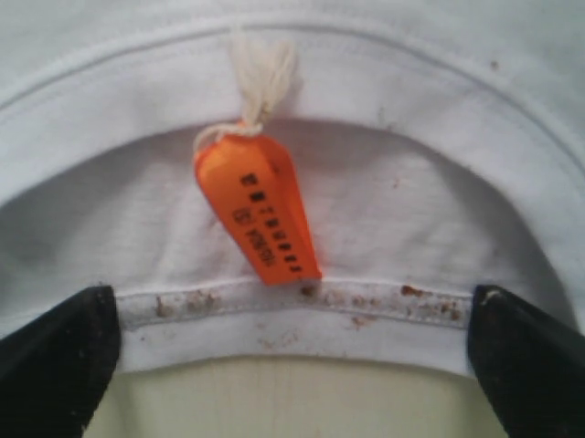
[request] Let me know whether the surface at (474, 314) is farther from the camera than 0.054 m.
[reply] yes
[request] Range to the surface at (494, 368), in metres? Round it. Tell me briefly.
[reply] That's 0.11 m.
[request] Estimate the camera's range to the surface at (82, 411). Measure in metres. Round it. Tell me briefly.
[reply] Depth: 0.10 m.
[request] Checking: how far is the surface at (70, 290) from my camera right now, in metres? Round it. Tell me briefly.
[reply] About 0.12 m from the camera.
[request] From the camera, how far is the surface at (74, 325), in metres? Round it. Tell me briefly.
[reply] Around 0.10 m.
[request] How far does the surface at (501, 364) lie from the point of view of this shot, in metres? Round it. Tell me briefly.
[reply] Looks like 0.10 m.
